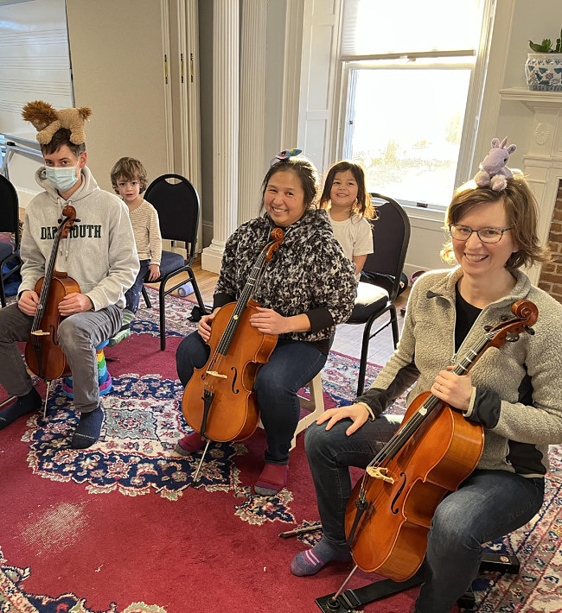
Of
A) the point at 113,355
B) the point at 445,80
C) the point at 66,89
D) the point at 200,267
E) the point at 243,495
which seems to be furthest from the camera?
the point at 66,89

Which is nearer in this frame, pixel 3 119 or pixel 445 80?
pixel 445 80

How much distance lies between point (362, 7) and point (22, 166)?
4411mm

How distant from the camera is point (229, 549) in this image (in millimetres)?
1551

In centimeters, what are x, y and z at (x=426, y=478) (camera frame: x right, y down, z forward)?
(31, 36, 113)

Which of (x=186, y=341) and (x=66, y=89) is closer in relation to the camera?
(x=186, y=341)

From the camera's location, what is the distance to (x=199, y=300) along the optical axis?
3023 mm

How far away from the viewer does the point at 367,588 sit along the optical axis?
141 centimetres

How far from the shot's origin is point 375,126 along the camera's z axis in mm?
4008

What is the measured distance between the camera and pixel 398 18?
3600mm

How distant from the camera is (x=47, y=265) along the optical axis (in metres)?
2.01

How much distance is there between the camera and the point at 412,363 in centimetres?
147

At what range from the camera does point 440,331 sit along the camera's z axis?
1.33 metres

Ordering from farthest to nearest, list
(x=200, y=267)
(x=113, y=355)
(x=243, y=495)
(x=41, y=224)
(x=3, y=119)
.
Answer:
(x=3, y=119) > (x=200, y=267) > (x=113, y=355) > (x=41, y=224) > (x=243, y=495)

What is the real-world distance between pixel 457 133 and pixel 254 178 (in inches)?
59.9

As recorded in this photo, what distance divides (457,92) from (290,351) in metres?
2.62

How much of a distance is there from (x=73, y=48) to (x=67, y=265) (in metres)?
3.63

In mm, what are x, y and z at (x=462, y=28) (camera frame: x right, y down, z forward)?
(1143, -1755, 3371)

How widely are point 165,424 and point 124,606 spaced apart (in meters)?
0.84

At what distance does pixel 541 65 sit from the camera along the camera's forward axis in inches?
107

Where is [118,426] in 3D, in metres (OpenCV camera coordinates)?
(-0.65, 0.48, 2.12)

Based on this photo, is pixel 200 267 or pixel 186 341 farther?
pixel 200 267

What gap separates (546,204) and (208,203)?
261 cm
